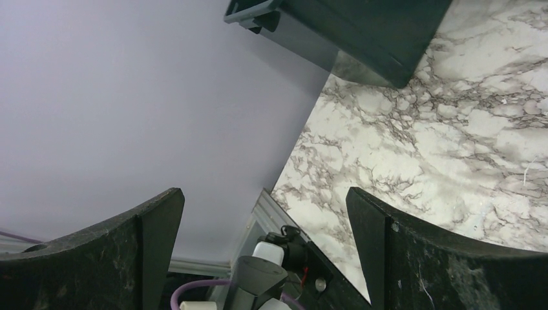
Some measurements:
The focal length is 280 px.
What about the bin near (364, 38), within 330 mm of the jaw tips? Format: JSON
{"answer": false}
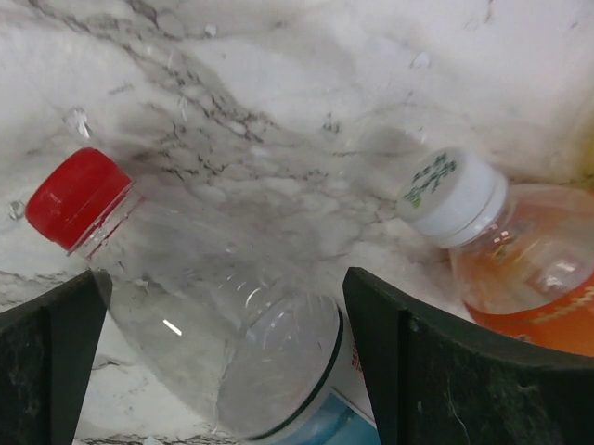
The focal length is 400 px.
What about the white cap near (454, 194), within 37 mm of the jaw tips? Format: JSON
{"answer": false}
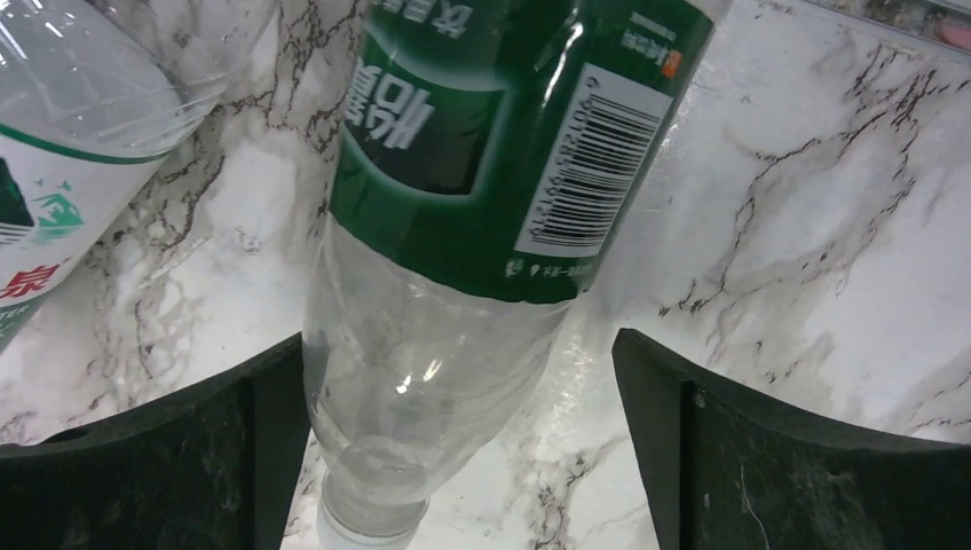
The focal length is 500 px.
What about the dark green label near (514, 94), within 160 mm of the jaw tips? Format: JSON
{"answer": true}
